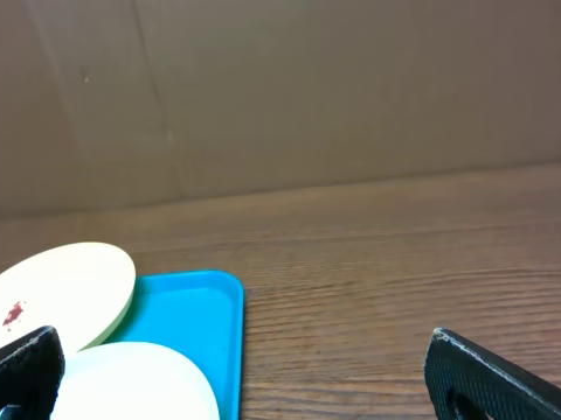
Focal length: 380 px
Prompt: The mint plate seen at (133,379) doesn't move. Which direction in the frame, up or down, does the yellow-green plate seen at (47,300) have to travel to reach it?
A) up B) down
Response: B)

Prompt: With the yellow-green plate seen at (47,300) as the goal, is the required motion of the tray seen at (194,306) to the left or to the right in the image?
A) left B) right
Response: A)

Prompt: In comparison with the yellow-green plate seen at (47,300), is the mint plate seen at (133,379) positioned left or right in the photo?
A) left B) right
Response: B)

